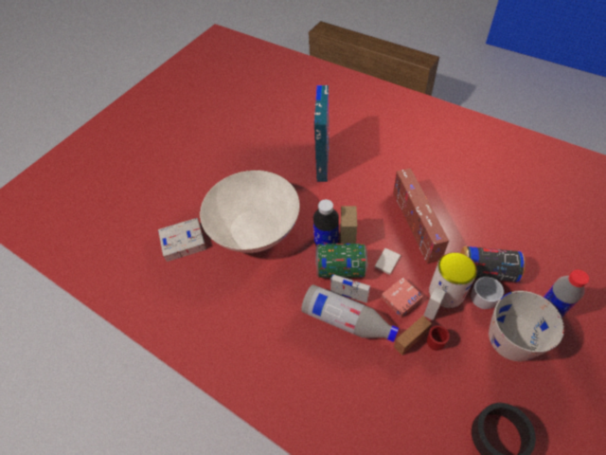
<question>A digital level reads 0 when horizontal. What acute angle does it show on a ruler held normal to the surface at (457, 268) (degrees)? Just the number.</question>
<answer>90</answer>
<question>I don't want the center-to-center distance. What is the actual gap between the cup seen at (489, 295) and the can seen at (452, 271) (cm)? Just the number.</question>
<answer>1.3</answer>
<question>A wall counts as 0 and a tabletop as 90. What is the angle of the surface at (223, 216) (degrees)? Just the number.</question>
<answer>39</answer>
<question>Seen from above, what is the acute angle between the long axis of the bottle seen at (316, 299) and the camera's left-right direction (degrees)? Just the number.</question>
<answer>26</answer>
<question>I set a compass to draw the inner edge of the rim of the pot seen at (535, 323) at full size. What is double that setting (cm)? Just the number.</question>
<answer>11.8</answer>
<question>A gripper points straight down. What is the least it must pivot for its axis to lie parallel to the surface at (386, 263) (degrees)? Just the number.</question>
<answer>90</answer>
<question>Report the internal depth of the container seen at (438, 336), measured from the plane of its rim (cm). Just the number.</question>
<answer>3.4</answer>
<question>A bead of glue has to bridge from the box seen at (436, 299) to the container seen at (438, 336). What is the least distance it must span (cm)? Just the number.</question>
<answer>2.8</answer>
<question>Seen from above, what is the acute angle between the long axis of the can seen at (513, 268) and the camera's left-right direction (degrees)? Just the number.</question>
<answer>9</answer>
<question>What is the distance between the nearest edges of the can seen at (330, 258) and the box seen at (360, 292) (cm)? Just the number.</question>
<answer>0.9</answer>
